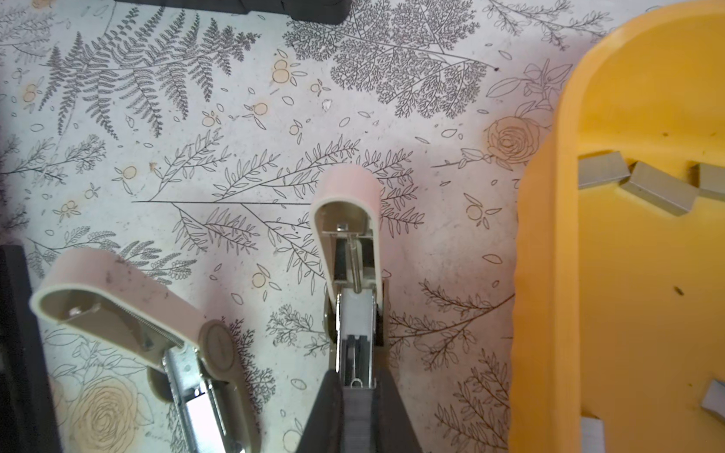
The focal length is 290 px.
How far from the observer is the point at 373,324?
0.121 meters

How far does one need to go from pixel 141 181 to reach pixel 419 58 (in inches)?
7.16

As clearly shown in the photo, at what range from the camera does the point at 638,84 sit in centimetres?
11.3

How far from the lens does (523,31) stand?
0.563 feet

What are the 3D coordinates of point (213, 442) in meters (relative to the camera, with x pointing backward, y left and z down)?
(-0.125, 0.063, 0.086)

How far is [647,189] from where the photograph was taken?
0.136 meters

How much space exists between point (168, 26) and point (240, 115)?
9.4cm

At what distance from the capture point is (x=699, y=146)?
0.139m

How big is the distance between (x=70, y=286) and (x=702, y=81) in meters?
0.229

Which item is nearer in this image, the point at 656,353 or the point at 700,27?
the point at 700,27

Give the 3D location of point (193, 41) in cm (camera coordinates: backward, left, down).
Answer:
(-19.5, 11.5, -11.8)

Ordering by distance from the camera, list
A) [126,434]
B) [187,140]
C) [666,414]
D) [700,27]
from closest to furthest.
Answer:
[700,27] → [666,414] → [126,434] → [187,140]

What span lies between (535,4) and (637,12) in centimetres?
5.5

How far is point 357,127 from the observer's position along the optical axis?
0.554 feet

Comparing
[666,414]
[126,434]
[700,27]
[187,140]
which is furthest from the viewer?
[187,140]

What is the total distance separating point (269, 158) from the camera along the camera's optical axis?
17.0 cm

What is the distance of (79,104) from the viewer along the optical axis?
0.637 ft

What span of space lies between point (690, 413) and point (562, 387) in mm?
95

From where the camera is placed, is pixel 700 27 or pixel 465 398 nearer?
pixel 700 27

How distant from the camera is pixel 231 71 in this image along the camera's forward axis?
18.7cm

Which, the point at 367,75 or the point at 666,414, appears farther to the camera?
the point at 367,75

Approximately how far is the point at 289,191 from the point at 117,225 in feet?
0.345

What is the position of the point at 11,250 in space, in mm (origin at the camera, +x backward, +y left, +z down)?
(-169, 205, 13)
